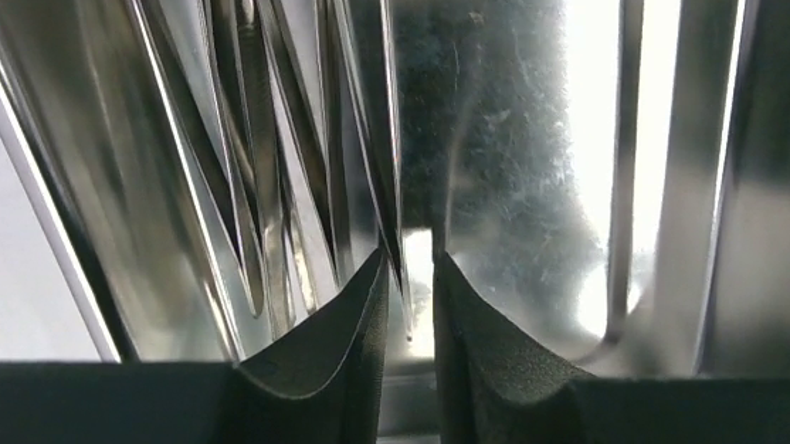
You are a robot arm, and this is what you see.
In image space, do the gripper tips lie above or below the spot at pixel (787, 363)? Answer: above
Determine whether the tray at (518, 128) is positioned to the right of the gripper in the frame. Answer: yes
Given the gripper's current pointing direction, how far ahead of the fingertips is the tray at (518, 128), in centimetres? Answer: roughly 2.1 centimetres
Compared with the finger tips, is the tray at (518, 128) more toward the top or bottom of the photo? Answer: top
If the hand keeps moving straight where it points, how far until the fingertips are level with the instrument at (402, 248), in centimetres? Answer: roughly 0.6 centimetres
